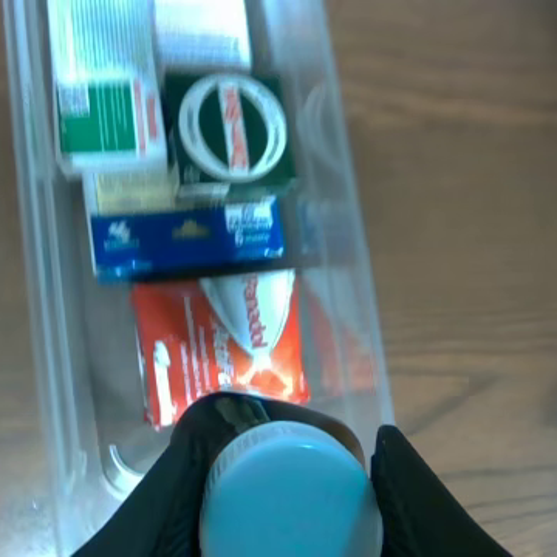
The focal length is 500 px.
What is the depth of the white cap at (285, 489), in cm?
7.2
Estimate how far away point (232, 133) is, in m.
0.252
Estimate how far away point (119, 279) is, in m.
0.266
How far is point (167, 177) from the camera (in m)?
0.262
